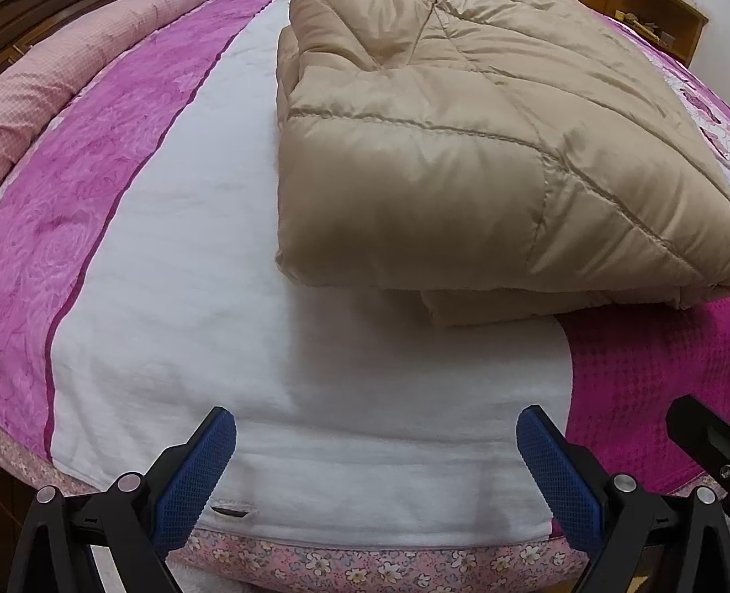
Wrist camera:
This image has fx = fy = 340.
Query: What's the depth of the spot at pixel column 439, row 224 in this frame? (Unit: cm) A rough figure will do.
Result: 8 cm
Query: Which is farther from the spot the photo was taken from, the spot at pixel column 542, row 525 or the spot at pixel column 271, row 234?
Result: The spot at pixel column 271, row 234
Query: Please tell me the depth of the spot at pixel column 604, row 100 as seen from the camera. (Unit: cm) A rough figure will do.
Result: 9 cm
Query: Of the spot at pixel column 345, row 122 and the spot at pixel column 200, row 197, which is a longer way from the camera?
Result: The spot at pixel column 200, row 197
Query: Is distance camera to the spot at pixel column 538, row 178 smaller than 4 cm? (Y/N)
Result: N
